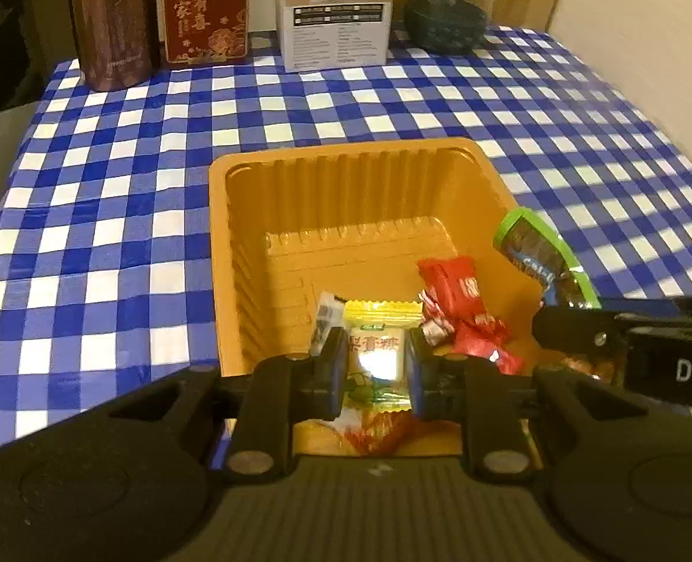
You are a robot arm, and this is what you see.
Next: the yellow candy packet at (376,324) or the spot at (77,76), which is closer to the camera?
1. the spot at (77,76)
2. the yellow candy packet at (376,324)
2.
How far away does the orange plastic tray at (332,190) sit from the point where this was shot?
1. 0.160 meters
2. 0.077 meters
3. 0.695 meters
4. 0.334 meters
4.
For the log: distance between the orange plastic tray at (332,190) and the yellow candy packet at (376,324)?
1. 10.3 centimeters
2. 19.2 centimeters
2.
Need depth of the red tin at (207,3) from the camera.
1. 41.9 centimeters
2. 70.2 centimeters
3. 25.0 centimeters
1.
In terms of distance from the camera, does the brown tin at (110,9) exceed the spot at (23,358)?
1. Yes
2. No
1.
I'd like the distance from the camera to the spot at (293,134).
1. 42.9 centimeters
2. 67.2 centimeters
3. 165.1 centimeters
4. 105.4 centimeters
1.
